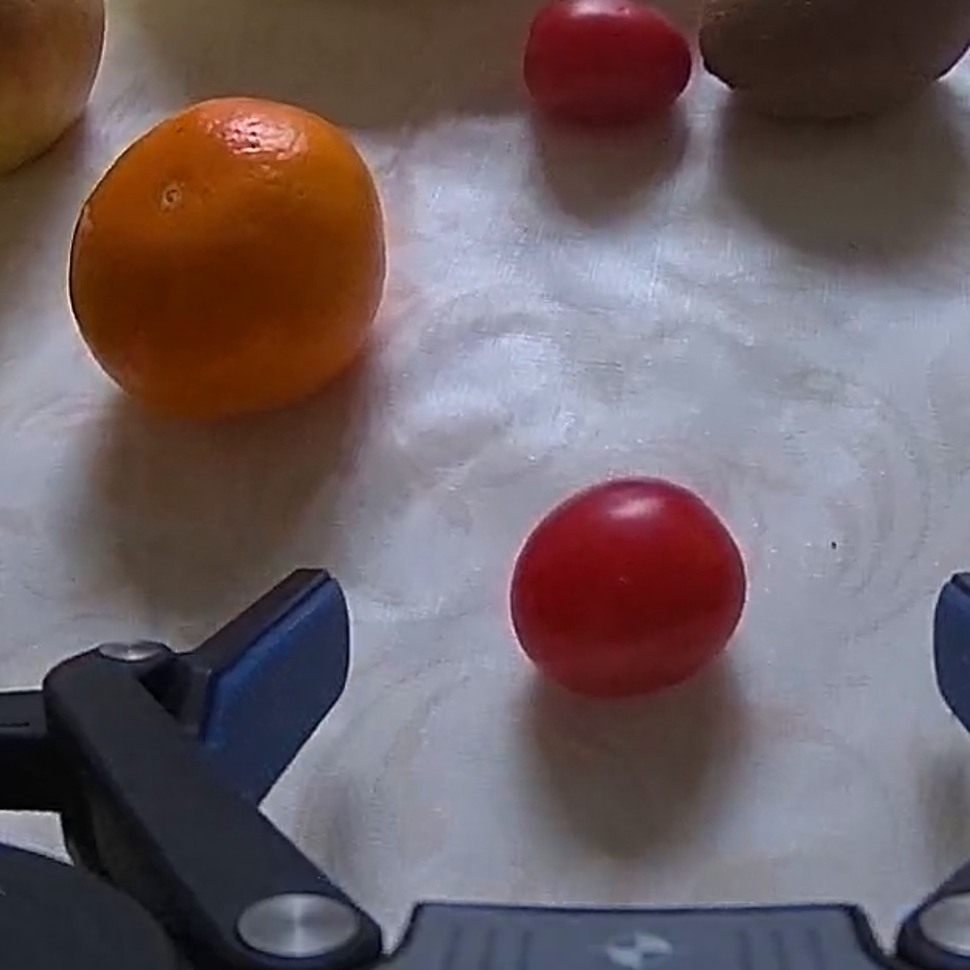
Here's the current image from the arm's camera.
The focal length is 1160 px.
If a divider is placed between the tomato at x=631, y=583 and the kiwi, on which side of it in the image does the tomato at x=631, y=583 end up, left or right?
Left

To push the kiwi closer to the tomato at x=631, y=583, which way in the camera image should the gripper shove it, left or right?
Left

